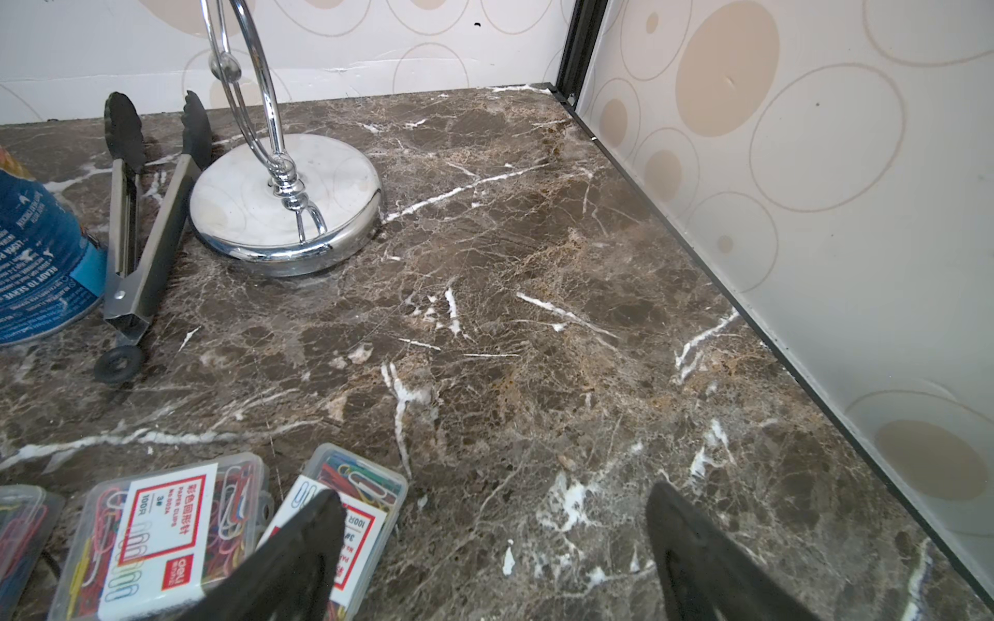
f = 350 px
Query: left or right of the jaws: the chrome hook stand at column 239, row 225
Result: Left
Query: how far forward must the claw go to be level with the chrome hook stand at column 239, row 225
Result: Roughly 19.1 centimeters
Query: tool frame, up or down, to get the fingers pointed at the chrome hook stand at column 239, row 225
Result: Up
